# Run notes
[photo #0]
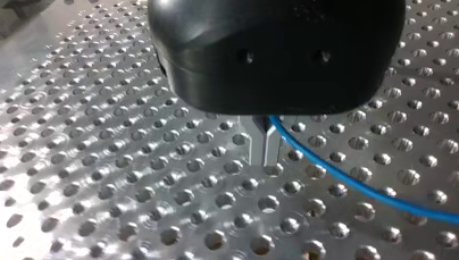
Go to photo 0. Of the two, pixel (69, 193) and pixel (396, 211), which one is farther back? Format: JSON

{"value": "pixel (69, 193)"}

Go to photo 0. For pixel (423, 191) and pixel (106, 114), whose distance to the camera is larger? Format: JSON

{"value": "pixel (106, 114)"}

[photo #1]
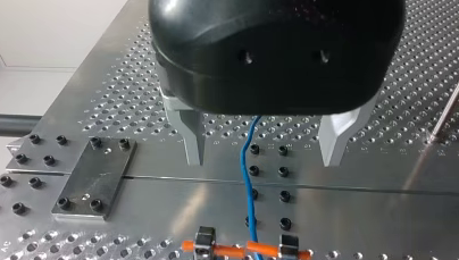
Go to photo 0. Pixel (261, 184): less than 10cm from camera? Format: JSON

{"value": false}

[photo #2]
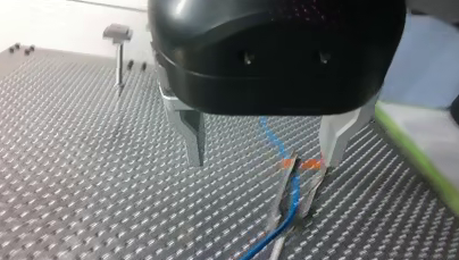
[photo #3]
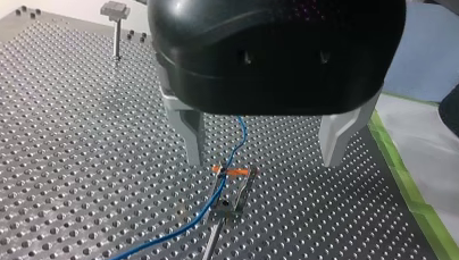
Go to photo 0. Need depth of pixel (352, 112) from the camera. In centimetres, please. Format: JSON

{"value_cm": 18.7}

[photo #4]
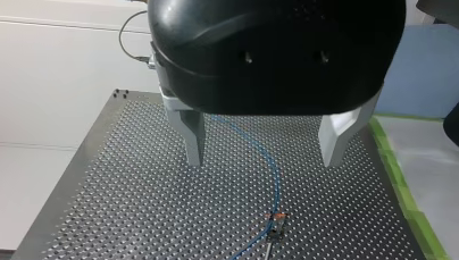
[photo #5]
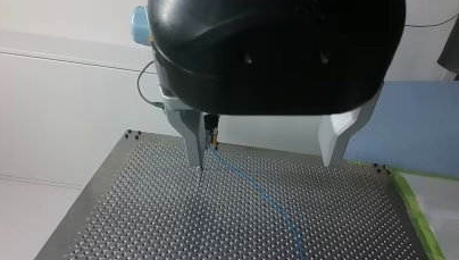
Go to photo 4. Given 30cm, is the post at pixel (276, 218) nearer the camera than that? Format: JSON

{"value": false}

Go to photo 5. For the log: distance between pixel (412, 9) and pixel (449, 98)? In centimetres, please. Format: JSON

{"value_cm": 41.0}

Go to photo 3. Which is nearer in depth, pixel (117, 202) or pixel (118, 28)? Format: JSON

{"value": "pixel (117, 202)"}

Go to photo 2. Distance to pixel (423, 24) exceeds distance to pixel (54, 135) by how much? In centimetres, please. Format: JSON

{"value_cm": 76.2}

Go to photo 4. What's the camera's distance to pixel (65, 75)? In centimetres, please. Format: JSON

{"value_cm": 161.3}

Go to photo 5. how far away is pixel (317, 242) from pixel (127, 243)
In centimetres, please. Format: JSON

{"value_cm": 40.0}

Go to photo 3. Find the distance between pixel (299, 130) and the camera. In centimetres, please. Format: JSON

{"value_cm": 66.5}

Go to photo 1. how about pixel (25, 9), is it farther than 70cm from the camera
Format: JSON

{"value": true}

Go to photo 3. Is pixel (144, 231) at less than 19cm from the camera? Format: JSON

{"value": false}

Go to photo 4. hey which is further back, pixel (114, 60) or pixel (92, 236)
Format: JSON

{"value": "pixel (114, 60)"}

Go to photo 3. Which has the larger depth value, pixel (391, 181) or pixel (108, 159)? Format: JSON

{"value": "pixel (391, 181)"}

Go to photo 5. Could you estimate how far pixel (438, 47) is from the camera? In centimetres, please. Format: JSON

{"value_cm": 152.2}

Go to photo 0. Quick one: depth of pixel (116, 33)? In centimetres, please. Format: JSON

{"value_cm": 29.6}

